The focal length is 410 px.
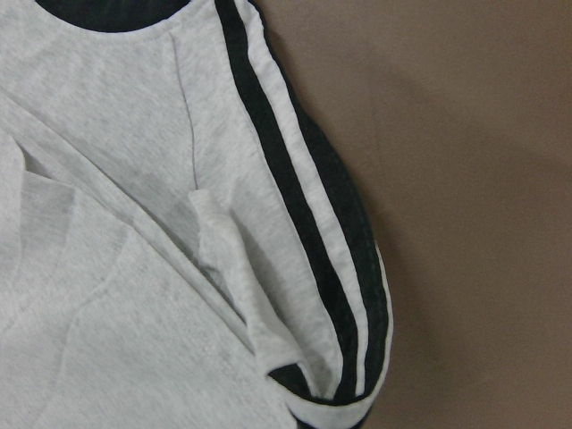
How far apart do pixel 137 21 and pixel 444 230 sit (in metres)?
0.191

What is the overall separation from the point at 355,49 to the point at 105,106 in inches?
5.52

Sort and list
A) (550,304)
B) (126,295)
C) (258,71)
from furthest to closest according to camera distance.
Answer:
(126,295), (258,71), (550,304)

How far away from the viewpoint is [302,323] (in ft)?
0.650

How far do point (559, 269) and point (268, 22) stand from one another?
17.5cm

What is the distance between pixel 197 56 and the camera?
215mm

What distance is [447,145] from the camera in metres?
0.186

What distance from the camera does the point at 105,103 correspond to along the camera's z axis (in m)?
0.231

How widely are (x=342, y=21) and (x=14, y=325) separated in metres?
0.265

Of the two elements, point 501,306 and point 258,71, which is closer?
point 501,306

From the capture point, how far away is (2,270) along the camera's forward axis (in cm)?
26.4

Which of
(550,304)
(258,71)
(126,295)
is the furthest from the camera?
(126,295)

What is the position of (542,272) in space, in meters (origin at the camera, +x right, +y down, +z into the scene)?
(0.111, 0.026, 0.179)

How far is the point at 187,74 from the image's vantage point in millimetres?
218

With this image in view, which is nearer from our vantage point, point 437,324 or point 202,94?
point 437,324

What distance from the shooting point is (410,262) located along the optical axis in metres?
0.195

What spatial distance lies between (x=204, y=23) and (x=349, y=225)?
128 millimetres

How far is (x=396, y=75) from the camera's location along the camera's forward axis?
19.0cm

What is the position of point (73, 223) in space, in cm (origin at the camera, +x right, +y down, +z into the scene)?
(-12.5, 0.6, 24.2)

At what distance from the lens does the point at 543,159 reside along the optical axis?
6.90 inches

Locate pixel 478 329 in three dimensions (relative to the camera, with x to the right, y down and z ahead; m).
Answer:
(0.087, 0.053, 0.189)

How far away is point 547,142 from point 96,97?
22.8 centimetres

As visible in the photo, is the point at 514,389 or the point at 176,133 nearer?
the point at 514,389
